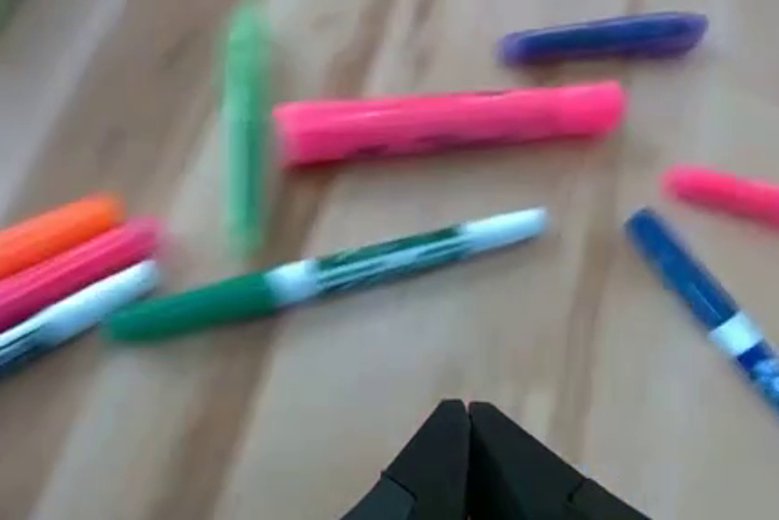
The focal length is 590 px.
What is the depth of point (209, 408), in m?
0.167
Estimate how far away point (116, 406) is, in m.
0.163
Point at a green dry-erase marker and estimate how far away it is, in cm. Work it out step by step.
Location: (245, 298)
Endpoints: (109, 333), (546, 219)
Apparent span = sqrt((546 - 109)^2 + (333 - 219)^2) = 452 px
True span ≈ 13.8 cm
Distance from the camera = focal length * true span / apparent span = 590 * 13.8 / 452 = 18.0 cm
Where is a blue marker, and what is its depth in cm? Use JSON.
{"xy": [736, 336], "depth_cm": 19.4}
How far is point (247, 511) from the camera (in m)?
0.161
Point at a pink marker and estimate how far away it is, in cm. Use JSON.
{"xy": [334, 129], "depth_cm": 18.3}
